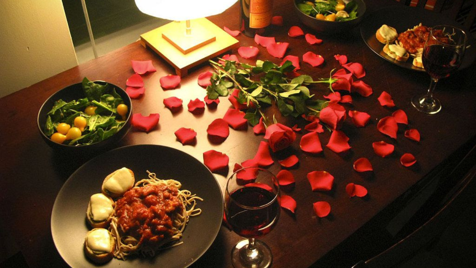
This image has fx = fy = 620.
How much is the distance from the wine glass at pixel (252, 214) to the glass base at pixel (251, 255)?
(a) 66 millimetres
(b) 96 millimetres
b
would the wine glass at pixel (252, 214) be more than 60 millimetres across
(a) No
(b) Yes
b
What's the minimum gripper opening that fits around the black bowl at pixel (78, 95)?
(a) 112 millimetres
(b) 161 millimetres
(c) 331 millimetres
(d) 231 millimetres
b
Roughly how long would you say the glass base at pixel (251, 255) is?
(a) 42 millimetres
(b) 64 millimetres
(c) 28 millimetres
(d) 96 millimetres
b
